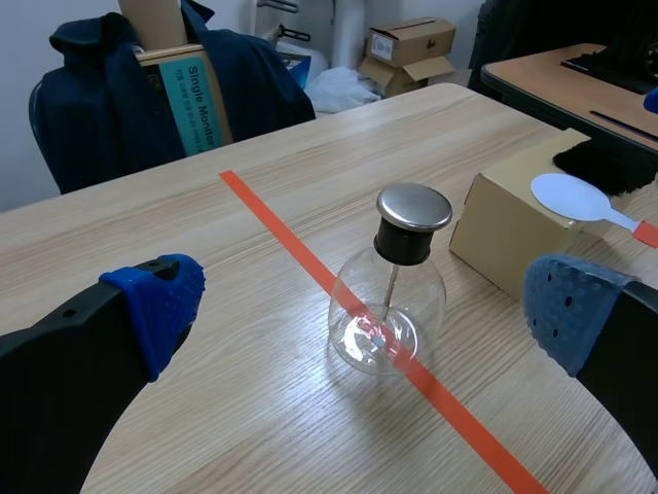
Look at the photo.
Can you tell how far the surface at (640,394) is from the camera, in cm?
Maybe 7.7 centimeters.

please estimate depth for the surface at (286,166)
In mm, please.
Its depth is about 550 millimeters.

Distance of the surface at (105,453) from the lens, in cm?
The camera is 28.7 centimeters from the surface at (105,453).

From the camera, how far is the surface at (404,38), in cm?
211.8 centimeters or so.

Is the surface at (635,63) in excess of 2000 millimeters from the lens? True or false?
false

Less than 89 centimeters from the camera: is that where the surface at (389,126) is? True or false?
true

